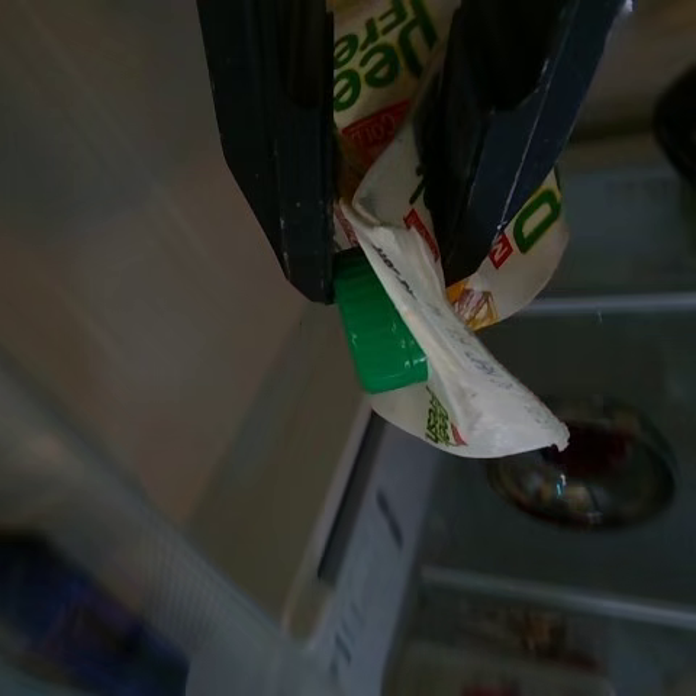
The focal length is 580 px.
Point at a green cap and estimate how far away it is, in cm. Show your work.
Position in the image: (376, 335)
Endpoints: (351, 250), (399, 388)
Apparent span = sqrt((399 - 351)^2 + (388 - 250)^2) = 146 px
Actual span ≈ 2.4 cm
Depth = focal length * actual span / apparent span = 580 * 2.4 / 146 = 9.5 cm
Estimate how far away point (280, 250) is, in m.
0.09
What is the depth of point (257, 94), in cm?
6.7
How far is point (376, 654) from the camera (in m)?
0.37
